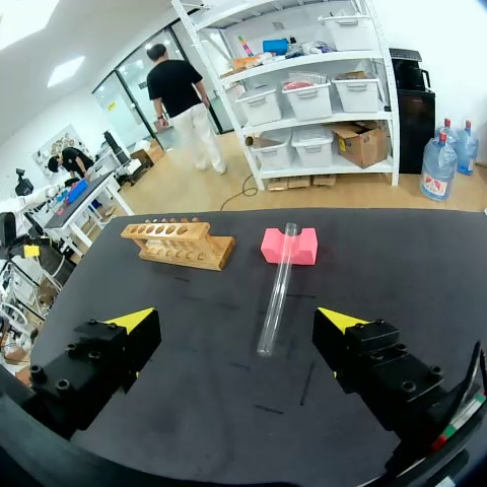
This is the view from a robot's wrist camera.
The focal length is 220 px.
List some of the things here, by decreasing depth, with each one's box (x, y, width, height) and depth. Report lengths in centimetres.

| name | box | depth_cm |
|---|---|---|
| cardboard box | [148, 139, 16, 23] | 388.5 |
| cardboard box | [267, 178, 21, 13] | 179.6 |
| cardboard box | [288, 176, 22, 13] | 167.5 |
| cardboard box | [312, 175, 25, 12] | 159.3 |
| white plastic storage bin | [251, 130, 42, 40] | 157.3 |
| white plastic storage bin | [291, 128, 43, 39] | 136.2 |
| white plastic storage bin | [236, 86, 46, 40] | 125.5 |
| cardboard box | [326, 122, 63, 46] | 118.6 |
| white plastic storage bin | [282, 82, 50, 39] | 108.2 |
| white plastic storage bin | [333, 78, 46, 35] | 94.8 |
| wooden test tube rack | [121, 218, 113, 53] | 48.5 |
| pink block | [261, 228, 57, 37] | 29.3 |
| glass test tube | [257, 222, 41, 135] | 25.1 |

